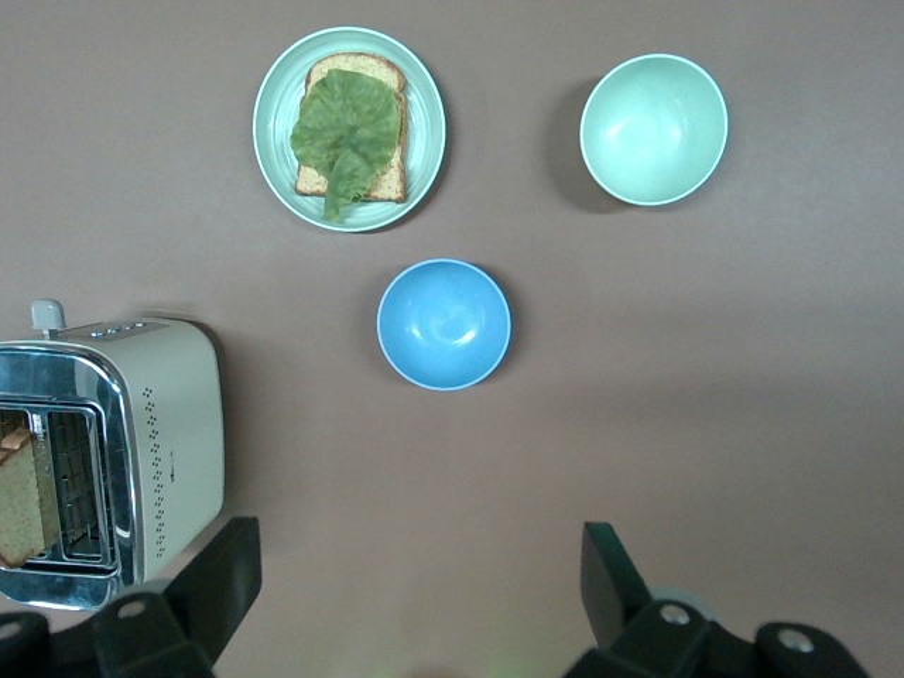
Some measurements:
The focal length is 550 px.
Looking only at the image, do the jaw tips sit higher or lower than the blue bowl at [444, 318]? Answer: lower
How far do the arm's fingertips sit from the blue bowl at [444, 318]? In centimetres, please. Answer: 44.4 centimetres
